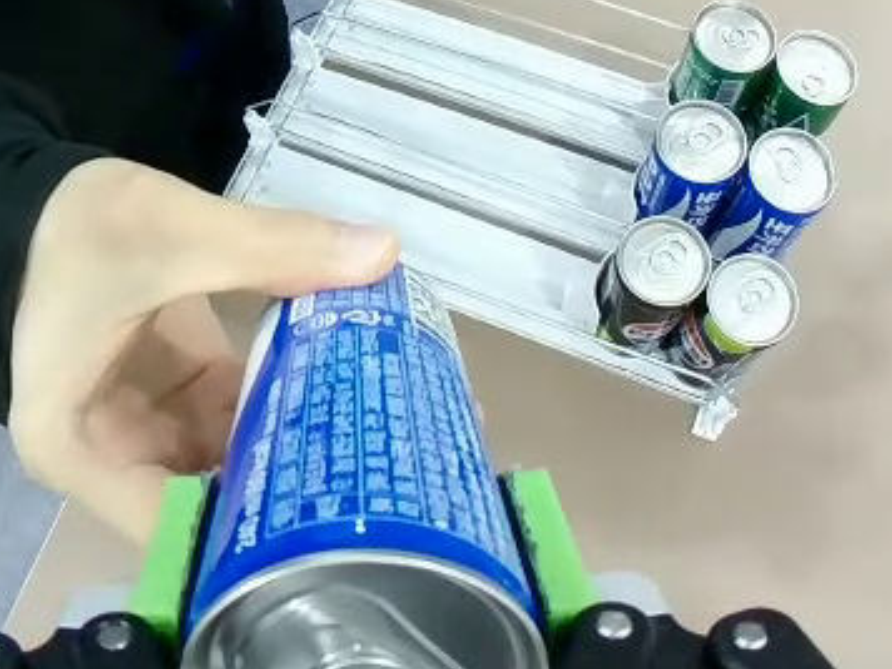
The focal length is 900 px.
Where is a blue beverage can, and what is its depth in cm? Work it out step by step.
Location: (692, 166)
Opposite edges: (670, 216), (718, 102)
Size in the image = sqrt((718 - 670)^2 + (216 - 102)^2) = 124 px
True size ≈ 7.1 cm
Distance from the camera = focal length * true size / size in the image = 900 * 7.1 / 124 = 51.5 cm
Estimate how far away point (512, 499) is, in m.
0.13
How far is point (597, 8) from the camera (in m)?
0.67
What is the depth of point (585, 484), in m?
0.55
